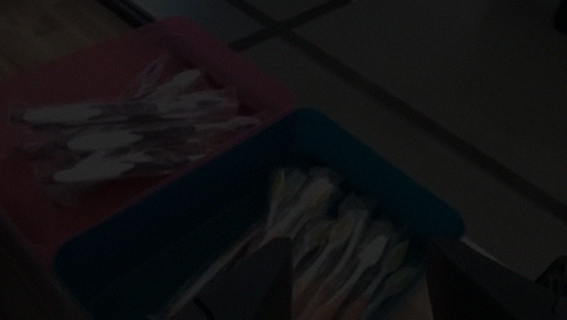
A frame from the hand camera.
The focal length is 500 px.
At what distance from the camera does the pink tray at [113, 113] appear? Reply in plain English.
The pink tray at [113, 113] is at a depth of 46.0 cm.

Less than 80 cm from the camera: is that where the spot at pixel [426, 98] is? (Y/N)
N

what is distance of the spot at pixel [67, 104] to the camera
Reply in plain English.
The camera sees the spot at pixel [67, 104] at a depth of 45.1 cm.

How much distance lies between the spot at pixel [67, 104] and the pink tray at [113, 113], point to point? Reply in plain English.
Measured in 3D, the distance from the spot at pixel [67, 104] to the pink tray at [113, 113] is 3.8 cm.

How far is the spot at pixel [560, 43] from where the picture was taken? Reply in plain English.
The depth of the spot at pixel [560, 43] is 237.2 cm.

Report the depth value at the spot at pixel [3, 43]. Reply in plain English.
Seen from the camera, the spot at pixel [3, 43] lies at a depth of 59.5 cm.

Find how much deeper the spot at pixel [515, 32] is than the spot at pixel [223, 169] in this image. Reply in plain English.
The depth of the spot at pixel [515, 32] minus the depth of the spot at pixel [223, 169] comes out to 198.2 cm.

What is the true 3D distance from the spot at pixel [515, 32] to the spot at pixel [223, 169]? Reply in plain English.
Measured in 3D, the distance from the spot at pixel [515, 32] to the spot at pixel [223, 169] is 240.8 cm.

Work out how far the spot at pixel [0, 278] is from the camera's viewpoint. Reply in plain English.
From where the picture was taken, the spot at pixel [0, 278] is about 38.5 cm away.

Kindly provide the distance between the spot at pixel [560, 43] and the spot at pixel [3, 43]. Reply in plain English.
The estimated distance from the spot at pixel [3, 43] to the spot at pixel [560, 43] is 249.2 cm.

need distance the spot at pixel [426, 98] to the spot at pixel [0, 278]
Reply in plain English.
Going straight from the spot at pixel [426, 98] to the spot at pixel [0, 278] covers 181.9 cm.

